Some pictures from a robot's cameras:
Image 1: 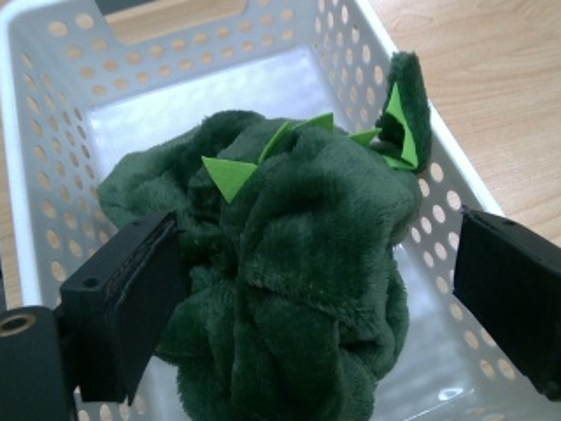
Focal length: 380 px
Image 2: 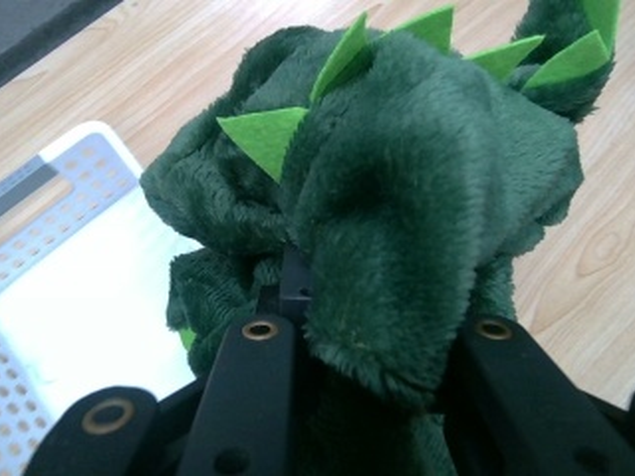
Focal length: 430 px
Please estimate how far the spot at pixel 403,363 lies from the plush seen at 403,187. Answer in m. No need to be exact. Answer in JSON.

{"value_m": 0.03}

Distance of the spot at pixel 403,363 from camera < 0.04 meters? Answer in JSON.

{"value": false}

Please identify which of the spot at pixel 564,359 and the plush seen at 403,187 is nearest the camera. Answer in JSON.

{"value": "plush seen at 403,187"}

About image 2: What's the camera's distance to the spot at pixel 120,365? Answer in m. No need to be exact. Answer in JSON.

{"value_m": 0.30}

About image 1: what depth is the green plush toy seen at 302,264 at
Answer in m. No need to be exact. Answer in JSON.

{"value_m": 0.11}

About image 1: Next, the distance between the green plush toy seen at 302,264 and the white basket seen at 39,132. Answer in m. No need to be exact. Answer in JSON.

{"value_m": 0.14}

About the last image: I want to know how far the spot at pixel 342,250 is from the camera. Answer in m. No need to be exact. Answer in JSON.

{"value_m": 0.07}

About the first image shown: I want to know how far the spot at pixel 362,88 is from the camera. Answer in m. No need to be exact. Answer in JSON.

{"value_m": 0.20}

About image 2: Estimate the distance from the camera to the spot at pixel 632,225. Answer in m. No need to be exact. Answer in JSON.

{"value_m": 0.32}

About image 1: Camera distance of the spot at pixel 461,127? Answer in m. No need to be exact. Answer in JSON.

{"value_m": 0.24}

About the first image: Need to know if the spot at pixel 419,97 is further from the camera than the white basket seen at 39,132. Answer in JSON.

{"value": false}

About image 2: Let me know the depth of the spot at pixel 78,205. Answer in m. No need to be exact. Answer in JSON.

{"value_m": 0.32}

